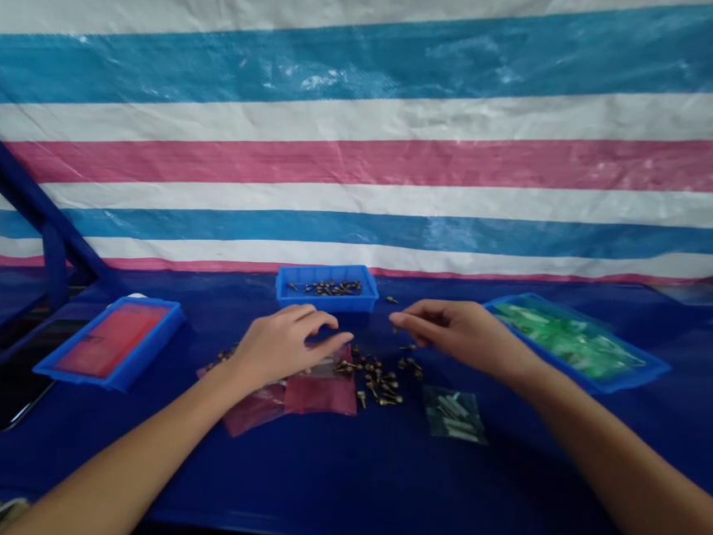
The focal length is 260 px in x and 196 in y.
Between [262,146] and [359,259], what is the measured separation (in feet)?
0.945

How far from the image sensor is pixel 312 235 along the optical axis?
463 mm

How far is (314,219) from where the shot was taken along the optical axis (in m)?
0.440

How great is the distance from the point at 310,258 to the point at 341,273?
85 mm

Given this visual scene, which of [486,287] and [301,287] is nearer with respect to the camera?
[301,287]

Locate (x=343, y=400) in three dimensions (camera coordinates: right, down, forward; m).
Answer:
(-0.015, 0.190, 0.282)

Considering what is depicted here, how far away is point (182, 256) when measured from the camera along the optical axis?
0.435m

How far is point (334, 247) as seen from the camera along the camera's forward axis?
495 millimetres

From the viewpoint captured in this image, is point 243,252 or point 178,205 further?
point 243,252

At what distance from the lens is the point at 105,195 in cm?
33.7

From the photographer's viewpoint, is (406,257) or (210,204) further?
(406,257)

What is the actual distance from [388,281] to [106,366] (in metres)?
0.472

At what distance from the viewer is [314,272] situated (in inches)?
17.33

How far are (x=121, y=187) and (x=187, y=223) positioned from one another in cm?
11.7

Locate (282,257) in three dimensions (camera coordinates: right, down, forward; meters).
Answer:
(-0.146, -0.027, 0.494)

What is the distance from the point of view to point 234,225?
0.420 m

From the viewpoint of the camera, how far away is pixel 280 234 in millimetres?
450

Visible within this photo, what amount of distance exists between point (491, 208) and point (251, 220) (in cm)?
37.4

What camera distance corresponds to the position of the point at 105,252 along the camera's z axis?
1.295 ft

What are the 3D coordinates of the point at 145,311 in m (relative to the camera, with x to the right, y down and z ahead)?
(-0.291, 0.081, 0.302)

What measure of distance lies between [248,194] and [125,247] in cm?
27.3
